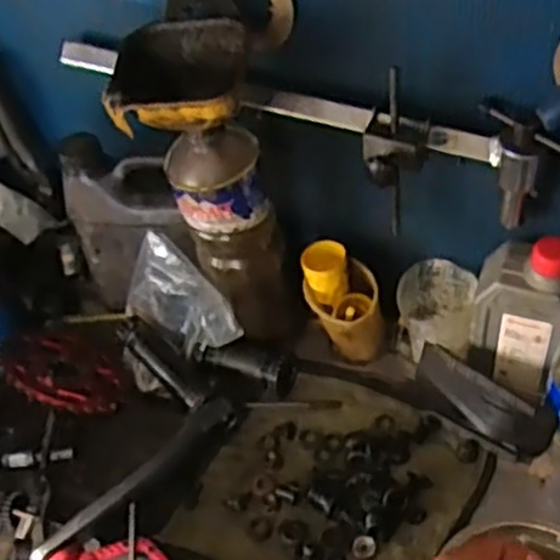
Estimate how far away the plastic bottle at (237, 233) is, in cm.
67.3
